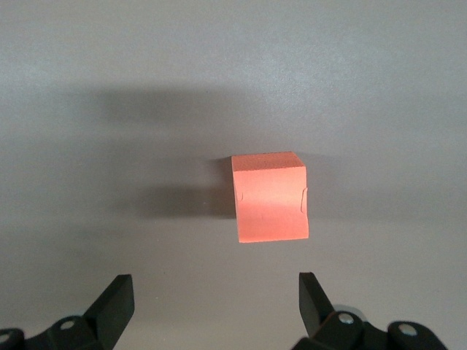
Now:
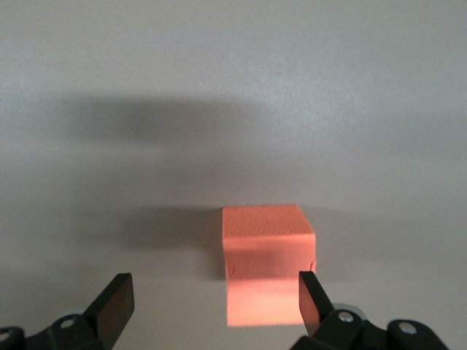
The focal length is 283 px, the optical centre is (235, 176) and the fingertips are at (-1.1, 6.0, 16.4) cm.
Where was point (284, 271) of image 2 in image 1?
[283, 197]
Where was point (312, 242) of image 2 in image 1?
[303, 173]
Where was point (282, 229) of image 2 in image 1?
[279, 165]
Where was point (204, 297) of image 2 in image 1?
[218, 232]
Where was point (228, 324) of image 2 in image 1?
[240, 241]
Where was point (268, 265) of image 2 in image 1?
[270, 192]
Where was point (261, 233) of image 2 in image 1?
[263, 168]
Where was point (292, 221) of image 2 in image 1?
[288, 160]
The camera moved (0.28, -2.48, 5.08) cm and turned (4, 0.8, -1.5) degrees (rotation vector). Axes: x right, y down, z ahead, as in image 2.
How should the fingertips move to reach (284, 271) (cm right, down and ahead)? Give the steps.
In image 1: (283, 197)
Lens distortion: small
Corrected for the turn = (283, 197) rotated by (-4, -0.8, 1.5) degrees = (278, 218)
Disparity in y = 218 − 271 = -53 px
Pixels from centre = 218 − 176 = 42 px
Depth = (focal length × move down − pixels from centre × move ahead) / disparity = (283 × (-2.48) − 42 × 5.08) / (-53) = (-701.84 − 213.36) / (-53) = -915.2 / (-53) = 17.3 cm
Right of the camera = (x − centre x) × depth / focal length = (284 − 235) × 17.3 / 283 = 3.0 cm
Down from the camera = (y − centre y) × depth / focal length = (271 − 176) × 17.3 / 283 = 5.8 cm
Offset = (right, down, depth) − fingertips = (3.0, 5.8, 17.3) − (-1.1, 6.0, 16.4) = (4.1, -0.2, 0.9) cm
If I closed now, would that point be between the fingertips? maybe
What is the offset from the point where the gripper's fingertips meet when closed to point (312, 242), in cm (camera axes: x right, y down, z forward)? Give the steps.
In image 1: (303, 173)
Lens distortion: small
Corrected for the turn = (303, 173) rotated by (-4, -0.8, 1.5) degrees = (299, 194)
Disparity in y = 194 − 242 = -48 px
Pixels from centre = 194 − 176 = 18 px
Depth = (focal length × move down − pixels from centre × move ahead) / disparity = (283 × (-2.48) − 18 × 5.08) / (-48) = (-701.84 − 91.44) / (-48) = -793.28 / (-48) = 16.5 cm
Right of the camera = (x − centre x) × depth / focal length = (312 − 235) × 16.5 / 283 = 4.5 cm
Down from the camera = (y − centre y) × depth / focal length = (242 − 176) × 16.5 / 283 = 3.8 cm
Offset = (right, down, depth) − fingertips = (4.5, 3.8, 16.5) − (-1.1, 6.0, 16.4) = (5.6, -2.2, 0.1) cm
If I closed now, would that point be between the fingertips? no
